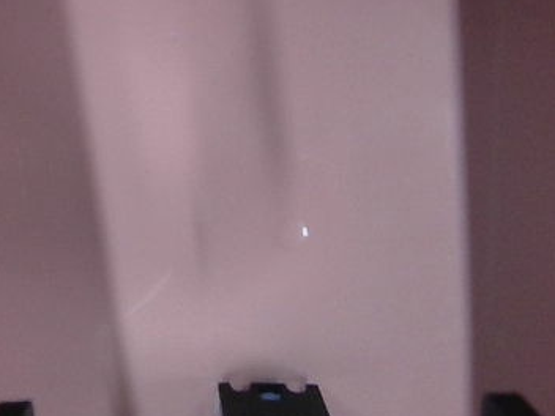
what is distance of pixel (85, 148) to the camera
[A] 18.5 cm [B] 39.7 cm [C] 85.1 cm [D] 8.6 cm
[A] 18.5 cm
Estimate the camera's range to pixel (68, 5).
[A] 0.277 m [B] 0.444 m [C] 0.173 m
[C] 0.173 m
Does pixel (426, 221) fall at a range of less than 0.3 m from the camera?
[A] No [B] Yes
[B] Yes
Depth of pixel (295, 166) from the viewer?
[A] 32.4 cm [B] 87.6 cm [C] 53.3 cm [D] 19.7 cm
[D] 19.7 cm
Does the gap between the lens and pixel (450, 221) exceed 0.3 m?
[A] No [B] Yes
[A] No
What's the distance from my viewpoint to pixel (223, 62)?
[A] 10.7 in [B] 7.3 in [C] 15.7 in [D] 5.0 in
[B] 7.3 in
